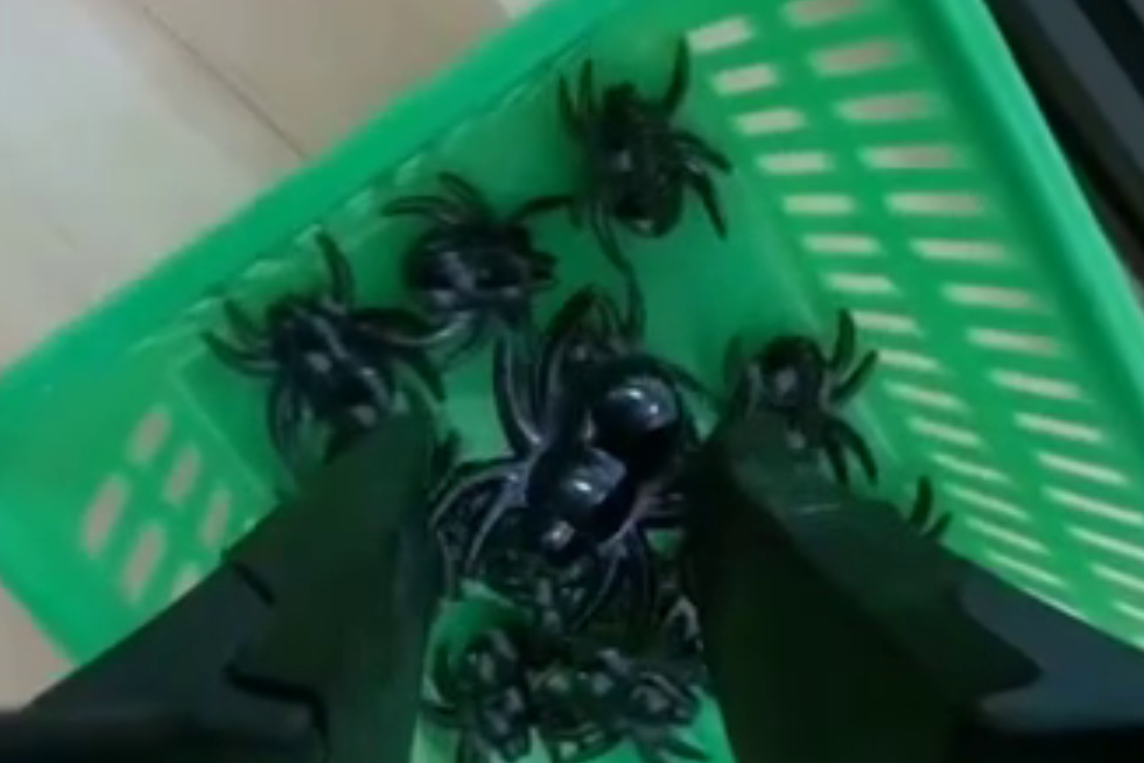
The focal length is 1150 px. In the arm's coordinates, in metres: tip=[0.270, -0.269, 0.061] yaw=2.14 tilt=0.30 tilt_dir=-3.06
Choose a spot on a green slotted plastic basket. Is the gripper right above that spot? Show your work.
Green slotted plastic basket: at (953, 190)
Where the gripper would land: (481, 382)
Error right in the image ≈ 0.050 m
Error up in the image ≈ 0.028 m
Image right, in the arm's axes = (cos(yaw), sin(yaw)) = (cos(2.14), sin(2.14)) = (-0.539, 0.842)
Image up, in the arm's axes = (-sin(yaw), cos(yaw)) = (-0.842, -0.539)
Move = error right * image right + error up * image up = 0.050 * (-0.539, 0.842) + 0.028 * (-0.842, -0.539) = (-0.051, 0.027) m
Target = tip + move = (0.270, -0.269) + (-0.051, 0.027) = (0.219, -0.242) m
Length of the move = sqrt((-0.051)^2 + 0.027^2) = 0.058 m
Lined up (within 0.02 m)? 0.058 >= 0.02, so no
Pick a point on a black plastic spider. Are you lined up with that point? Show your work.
Black plastic spider: at (578, 477)
Where the gripper would land: (481, 382)
Error right in the image ≈ 0.015 m
Error up in the image ≈ -0.014 m
Image right, in the arm's axes = (cos(yaw), sin(yaw)) = (cos(2.14), sin(2.14)) = (-0.539, 0.842)
Image up, in the arm's axes = (-sin(yaw), cos(yaw)) = (-0.842, -0.539)
Move = error right * image right + error up * image up = 0.015 * (-0.539, 0.842) + (-0.014) * (-0.842, -0.539) = (0.004, 0.020) m
Target = tip + move = (0.270, -0.269) + (0.004, 0.020) = (0.274, -0.249) m
Length of the move = sqrt(0.004^2 + 0.020^2) = 0.02040 m
Lined up (within 0.02 m)? 0.02040 >= 0.02, so no
